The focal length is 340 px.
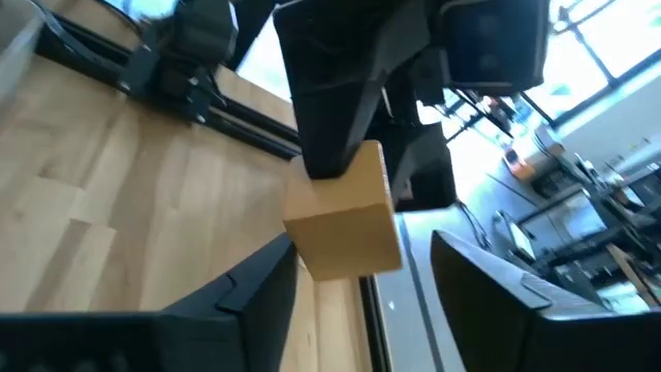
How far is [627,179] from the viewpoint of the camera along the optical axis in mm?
2671

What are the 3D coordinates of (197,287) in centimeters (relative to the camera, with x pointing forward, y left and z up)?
(39.2, 16.3, -11.9)

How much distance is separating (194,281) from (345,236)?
13.93 inches

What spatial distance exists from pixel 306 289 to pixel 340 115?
1.382 ft

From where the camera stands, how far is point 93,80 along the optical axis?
461 millimetres

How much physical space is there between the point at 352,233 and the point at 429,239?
2.569 meters

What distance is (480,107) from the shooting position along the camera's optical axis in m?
2.735

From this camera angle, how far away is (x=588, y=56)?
407.2cm

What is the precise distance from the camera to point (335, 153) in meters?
0.105

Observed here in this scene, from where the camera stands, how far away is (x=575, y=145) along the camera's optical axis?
463.6cm

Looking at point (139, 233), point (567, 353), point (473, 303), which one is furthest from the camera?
point (139, 233)

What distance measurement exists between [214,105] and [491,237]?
3240 mm

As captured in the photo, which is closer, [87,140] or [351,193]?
[351,193]

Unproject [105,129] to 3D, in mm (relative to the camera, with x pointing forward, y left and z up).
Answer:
(431, 300, 73)

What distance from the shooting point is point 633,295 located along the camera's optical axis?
249.0 cm

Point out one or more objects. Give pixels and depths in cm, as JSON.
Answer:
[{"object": "cube", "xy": [346, 215], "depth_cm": 9.6}]

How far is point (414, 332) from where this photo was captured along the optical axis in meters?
1.864

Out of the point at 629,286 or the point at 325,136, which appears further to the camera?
the point at 629,286
